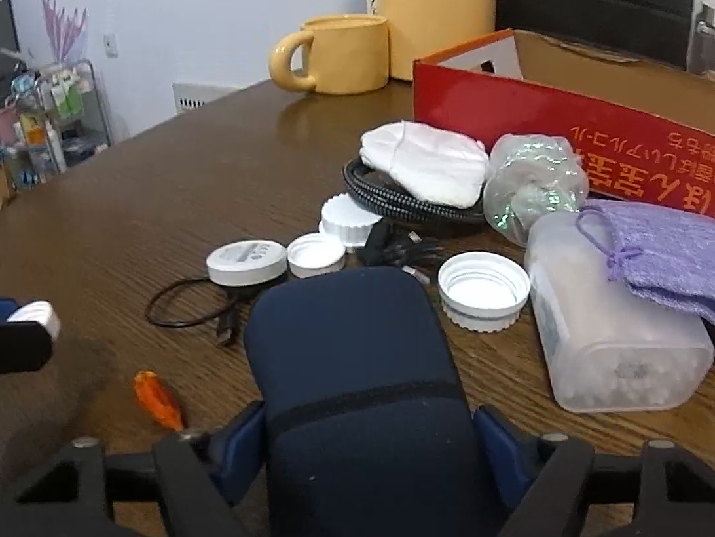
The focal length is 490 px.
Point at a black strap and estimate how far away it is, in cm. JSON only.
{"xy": [378, 396], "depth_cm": 12.5}
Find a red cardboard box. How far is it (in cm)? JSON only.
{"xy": [662, 136], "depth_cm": 24.7}
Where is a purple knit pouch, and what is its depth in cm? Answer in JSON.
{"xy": [702, 265], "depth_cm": 16.4}
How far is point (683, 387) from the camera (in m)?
0.161
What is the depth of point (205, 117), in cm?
46.1
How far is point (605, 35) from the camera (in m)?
0.482
